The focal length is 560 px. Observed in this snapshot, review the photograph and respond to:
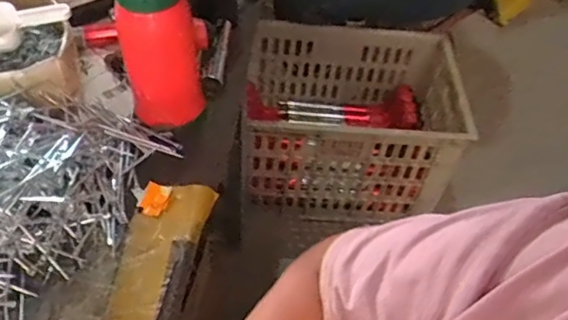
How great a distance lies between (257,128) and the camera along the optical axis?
3.550 ft

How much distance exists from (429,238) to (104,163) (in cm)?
38.6

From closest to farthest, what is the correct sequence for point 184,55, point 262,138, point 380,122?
1. point 184,55
2. point 262,138
3. point 380,122

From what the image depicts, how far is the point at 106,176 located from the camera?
1.954 ft

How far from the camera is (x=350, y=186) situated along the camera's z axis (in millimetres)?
1267

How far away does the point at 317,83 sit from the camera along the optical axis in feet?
4.855

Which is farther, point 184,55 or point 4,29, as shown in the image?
point 4,29

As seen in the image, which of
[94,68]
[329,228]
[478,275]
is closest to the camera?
[478,275]

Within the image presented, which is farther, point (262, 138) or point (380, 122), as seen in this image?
point (380, 122)

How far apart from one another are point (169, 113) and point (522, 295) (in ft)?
1.520

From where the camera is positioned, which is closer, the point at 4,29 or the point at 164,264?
the point at 164,264

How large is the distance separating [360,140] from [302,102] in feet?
1.399

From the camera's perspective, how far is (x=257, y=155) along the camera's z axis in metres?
1.166

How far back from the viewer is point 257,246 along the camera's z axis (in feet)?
4.011

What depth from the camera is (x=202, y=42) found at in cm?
70.4

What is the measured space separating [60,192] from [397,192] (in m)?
0.871

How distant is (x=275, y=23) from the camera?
1334mm

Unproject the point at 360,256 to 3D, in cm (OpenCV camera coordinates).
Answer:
(5.3, 6.7, 38.6)

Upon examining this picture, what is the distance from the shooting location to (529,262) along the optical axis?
0.258 meters

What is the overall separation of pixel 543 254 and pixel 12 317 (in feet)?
1.474

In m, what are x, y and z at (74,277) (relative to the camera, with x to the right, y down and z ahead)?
(-0.199, 0.111, 0.529)

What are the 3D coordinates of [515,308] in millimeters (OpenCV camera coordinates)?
(108, 69, 260)

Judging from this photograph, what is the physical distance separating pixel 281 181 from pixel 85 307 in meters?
0.791
